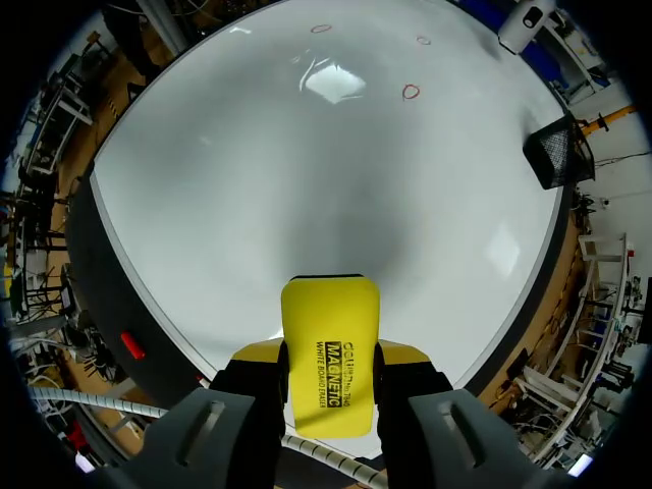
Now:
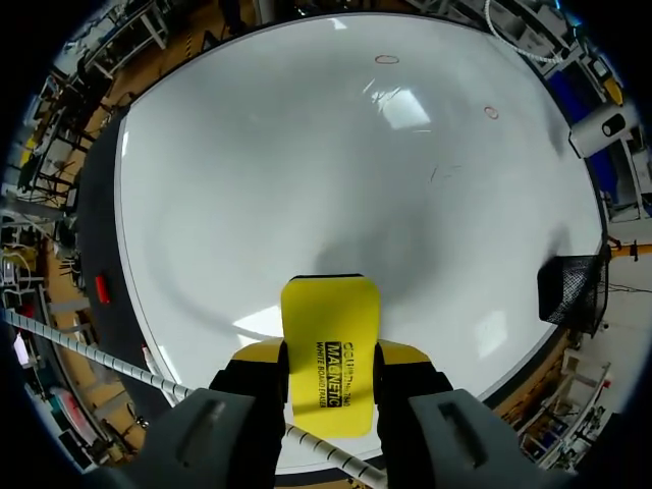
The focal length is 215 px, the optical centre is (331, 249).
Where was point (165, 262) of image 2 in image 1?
[192, 268]
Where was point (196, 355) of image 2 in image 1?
hidden
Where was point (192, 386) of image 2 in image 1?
hidden
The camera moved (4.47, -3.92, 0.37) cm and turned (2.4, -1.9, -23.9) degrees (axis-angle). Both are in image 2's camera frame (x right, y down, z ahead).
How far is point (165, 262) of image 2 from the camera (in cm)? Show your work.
Same point in image 1: (192, 268)
Lens distortion: too large to triangulate
Depth by eye ~ 16.3 cm
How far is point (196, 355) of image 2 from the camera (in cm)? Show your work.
Same point in image 1: hidden, so can't triangulate
Depth by eye ~ 16.0 cm
